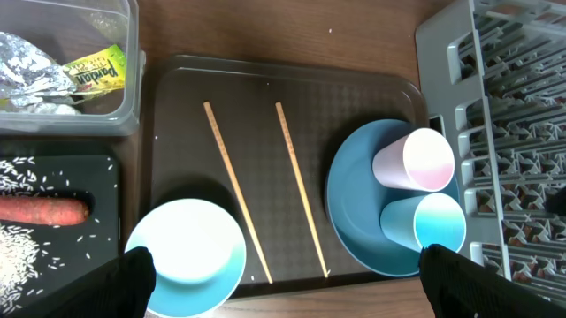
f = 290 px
| L/R of the round blue plate @ (358,197) w.r.t. gripper | right |
| the small pink cup @ (413,162) distance along gripper axis | 25.4 cm |
| the round blue plate @ (358,197) offset from the gripper tips along pointing direction | 26.7 cm |
| the small pink cup @ (413,162) L-R distance from jaws | right: 16.2 cm |
| L/R of the light blue cup @ (423,220) w.r.t. gripper | right |
